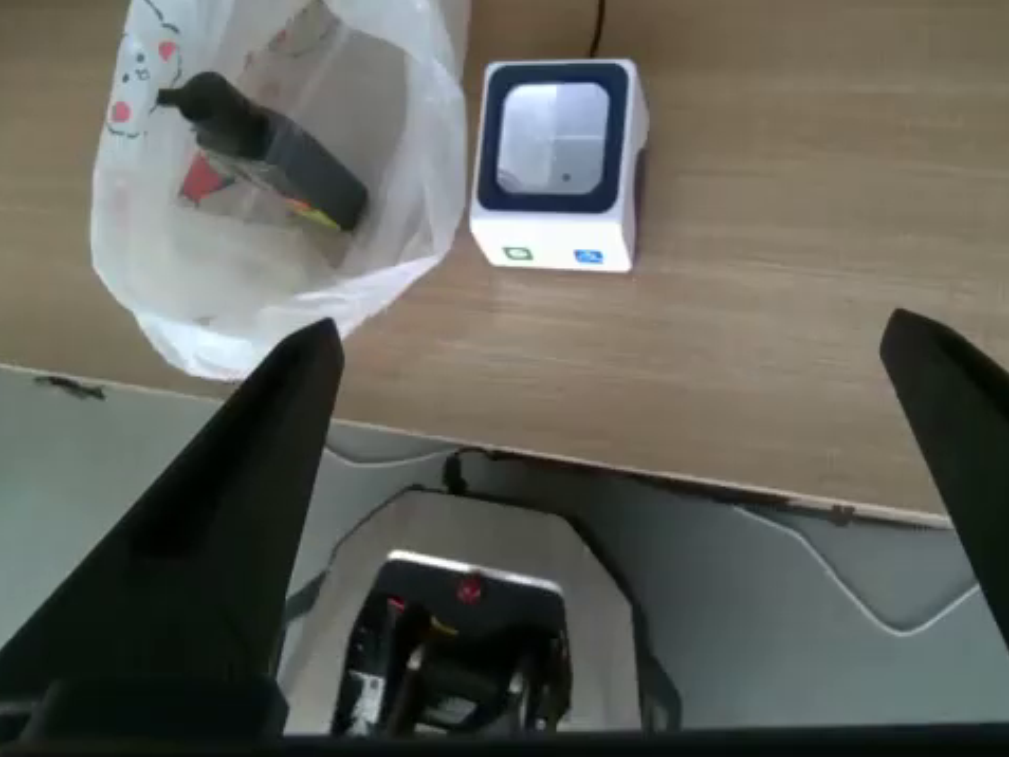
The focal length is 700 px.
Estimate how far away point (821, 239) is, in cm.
41.4
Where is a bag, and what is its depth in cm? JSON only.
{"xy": [271, 187], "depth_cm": 43.4}
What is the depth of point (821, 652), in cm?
101.2
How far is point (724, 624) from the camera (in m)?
1.046
